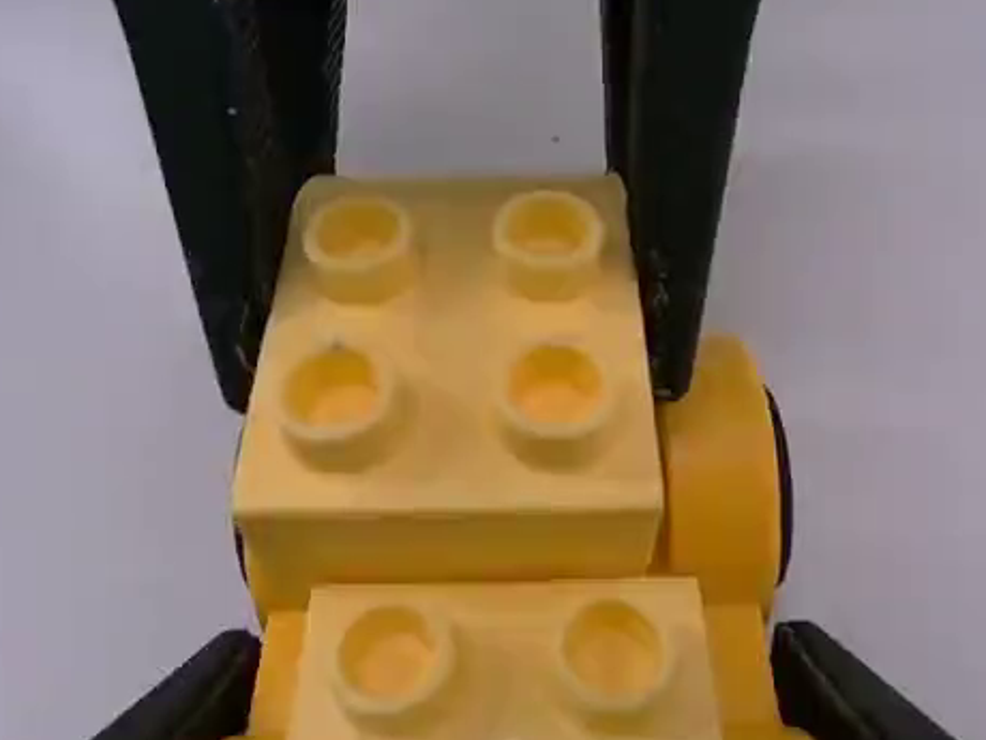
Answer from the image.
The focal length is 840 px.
**Question:** How big is the gap between the gripper tips and the yellow block at (504, 728)?
A: 4 cm B: 7 cm C: 25 cm D: 13 cm
**Answer:** A

